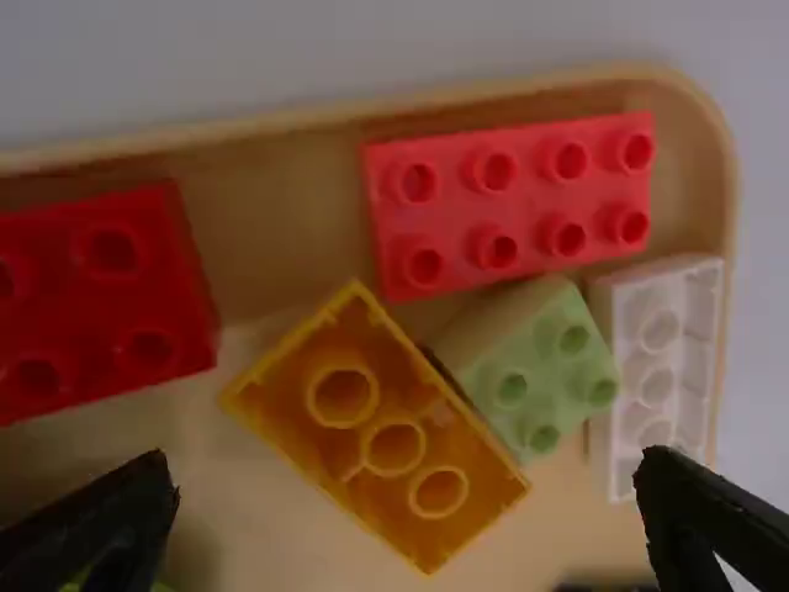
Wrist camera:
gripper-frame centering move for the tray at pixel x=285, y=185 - 2.5 cm to the left and 5.1 cm up
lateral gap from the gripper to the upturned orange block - 0.5 cm to the left
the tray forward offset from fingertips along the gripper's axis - 2.8 cm
